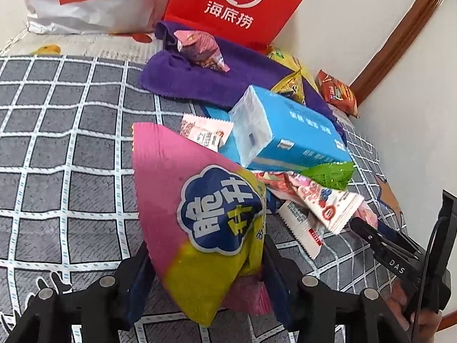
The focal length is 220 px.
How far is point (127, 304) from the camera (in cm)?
6.4
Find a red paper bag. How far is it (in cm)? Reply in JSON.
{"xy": [232, 0], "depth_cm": 29.8}
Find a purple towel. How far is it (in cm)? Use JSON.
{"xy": [169, 75], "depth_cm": 21.9}
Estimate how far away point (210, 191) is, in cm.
8.5
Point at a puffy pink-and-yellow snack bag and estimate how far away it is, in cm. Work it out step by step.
Location: (200, 205)
Edges: (141, 227), (264, 215)
Apparent size = sqrt((264 - 141)**2 + (227 - 215)**2) = 124 px
True size ~ 5.1 cm
Depth = focal length * true size / apparent size = 220 * 5.1 / 124 = 9.0 cm
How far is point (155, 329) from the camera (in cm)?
11.8
